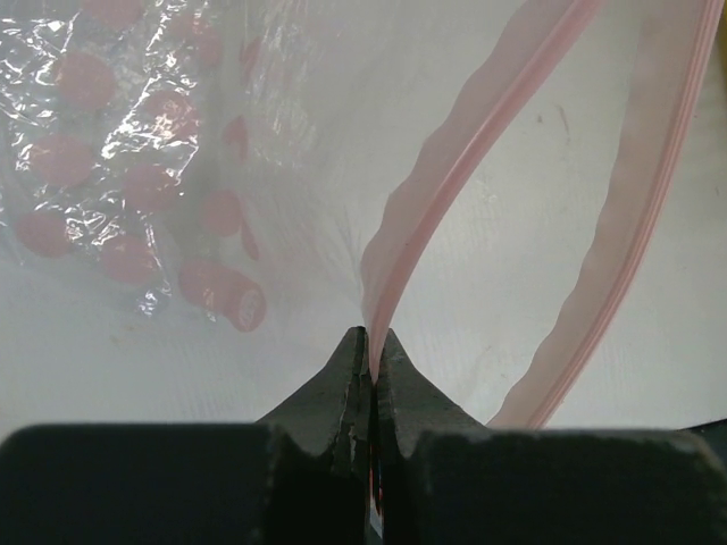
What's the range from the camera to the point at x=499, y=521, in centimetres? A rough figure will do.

Around 3 centimetres.

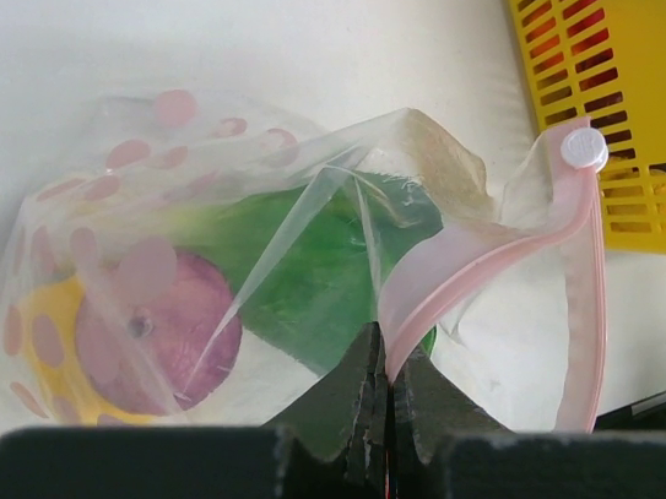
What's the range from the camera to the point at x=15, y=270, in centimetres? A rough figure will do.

Around 31 centimetres.

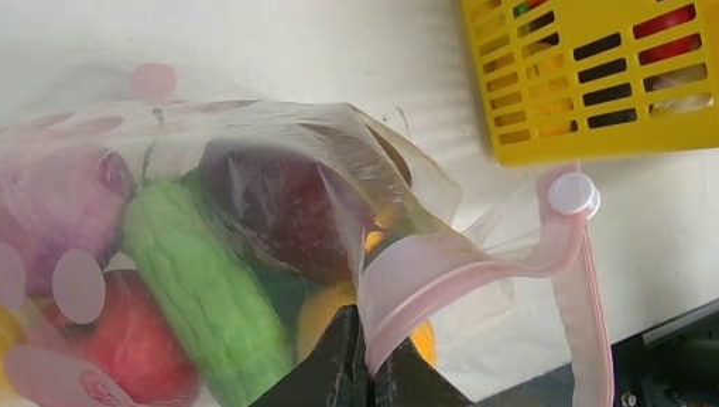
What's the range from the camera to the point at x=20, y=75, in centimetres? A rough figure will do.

Around 37 centimetres.

